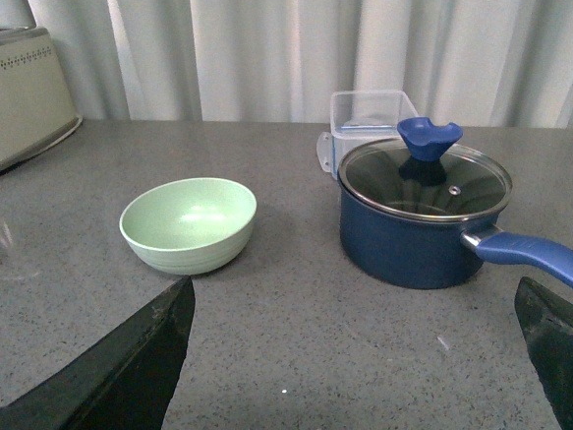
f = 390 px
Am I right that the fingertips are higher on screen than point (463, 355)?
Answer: yes
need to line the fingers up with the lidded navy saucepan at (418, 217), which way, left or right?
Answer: right
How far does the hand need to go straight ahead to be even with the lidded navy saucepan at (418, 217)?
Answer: around 201 millimetres
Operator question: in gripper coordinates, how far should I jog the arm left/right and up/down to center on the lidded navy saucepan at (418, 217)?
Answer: 78 millimetres to the right / 109 millimetres down
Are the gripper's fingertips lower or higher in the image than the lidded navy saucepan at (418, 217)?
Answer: lower
